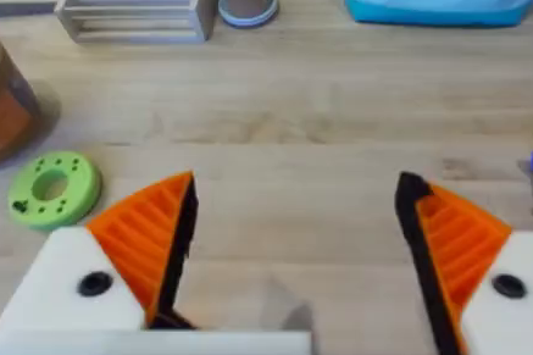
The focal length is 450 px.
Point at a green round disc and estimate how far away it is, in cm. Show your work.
Position in the image: (55, 188)
Opposite edges: (9, 201), (99, 178)
Apparent size = √((99 − 9)² + (201 − 178)²) = 93 px
Physical size ≈ 9.1 cm
Distance = focal length × physical size / apparent size = 450 × 9.1 / 93 = 44.0 cm
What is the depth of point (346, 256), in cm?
41.8
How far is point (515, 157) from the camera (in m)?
0.46
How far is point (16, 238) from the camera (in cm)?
45.3
